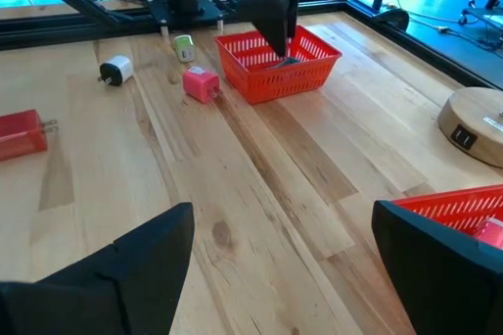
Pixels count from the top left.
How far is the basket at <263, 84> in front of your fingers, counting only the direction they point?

33.0 cm

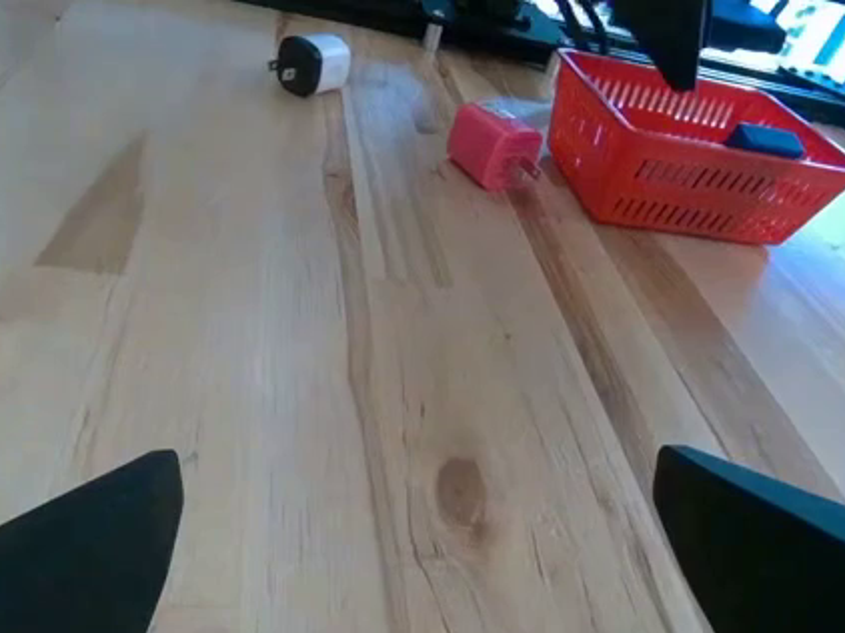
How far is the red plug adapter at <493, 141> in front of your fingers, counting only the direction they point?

26.4 cm

